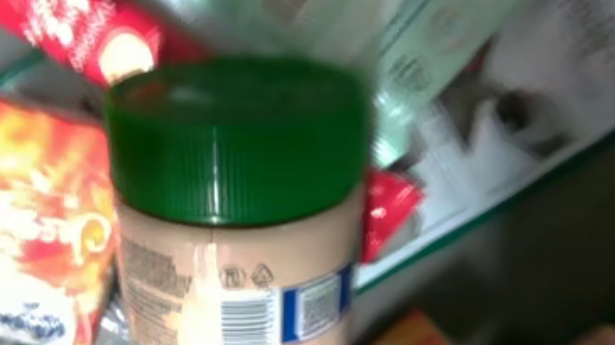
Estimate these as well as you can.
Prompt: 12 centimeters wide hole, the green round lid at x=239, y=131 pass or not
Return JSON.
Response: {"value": true}

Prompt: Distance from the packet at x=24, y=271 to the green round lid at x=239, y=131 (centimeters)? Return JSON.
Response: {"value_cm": 8.5}

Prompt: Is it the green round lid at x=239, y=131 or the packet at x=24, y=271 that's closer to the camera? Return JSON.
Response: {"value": "green round lid"}

